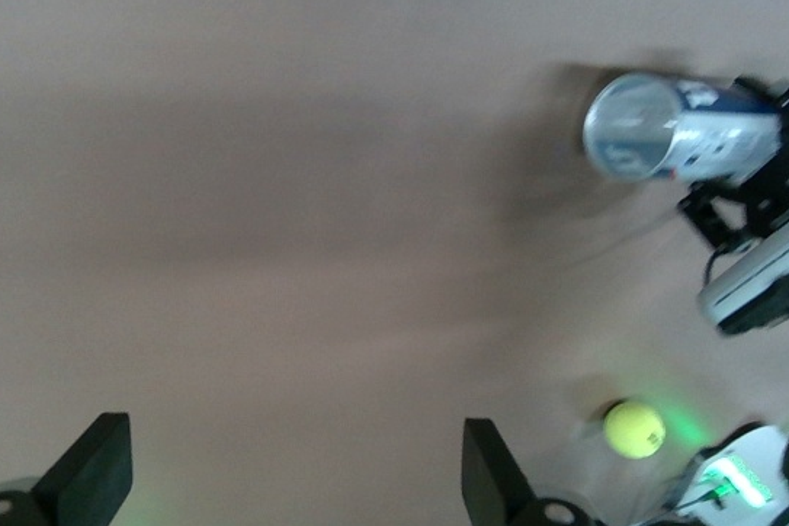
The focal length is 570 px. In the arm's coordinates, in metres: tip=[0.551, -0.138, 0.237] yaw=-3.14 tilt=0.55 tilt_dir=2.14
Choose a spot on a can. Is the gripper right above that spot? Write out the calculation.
Can: at (653, 127)
Going straight down, the gripper lands at: (196, 148)
Offset right in the picture ≈ 0.314 m
Offset up in the picture ≈ -0.008 m, after correcting for the viewing angle (in raw pixels, the point is above the landing spot)
Picture right, in the arm's axes = (cos(yaw), sin(yaw)) = (cos(-3.14), sin(-3.14)) = (-1.000, -0.002)
Picture up, in the arm's axes = (-sin(yaw), cos(yaw)) = (0.002, -1.000)
Move = offset right × picture right + offset up × picture up = 0.314 × (-1.000, -0.002) + (-0.008) × (0.002, -1.000) = (-0.314, 0.007) m
Target = tip + move = (0.551, -0.138) + (-0.314, 0.007) = (0.237, -0.131) m
Distance to move = √((-0.314)² + 0.007²) = 0.314 m
Lined up (within 0.02 m)? 0.314 ≥ 0.02, so no
